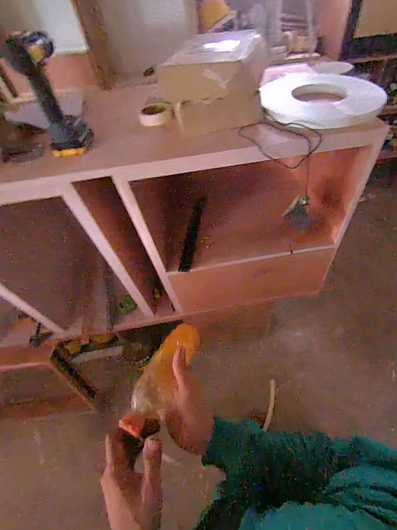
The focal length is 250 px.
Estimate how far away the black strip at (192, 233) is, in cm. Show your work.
Edge pixels: (200, 195), (184, 272)
Actual size: about 26.0 cm
Apparent size = sqrt((200 - 184)^2 + (272 - 195)^2) = 79 px
Depth = focal length * actual size / apparent size = 250 * 26.0 / 79 = 82.3 cm
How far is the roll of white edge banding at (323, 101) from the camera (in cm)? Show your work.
Edge pixels: (260, 100), (386, 100)
Actual size: about 36.4 cm
Apparent size = 386 - 260 = 126 px
Depth = focal length * actual size / apparent size = 250 * 36.4 / 126 = 72.2 cm
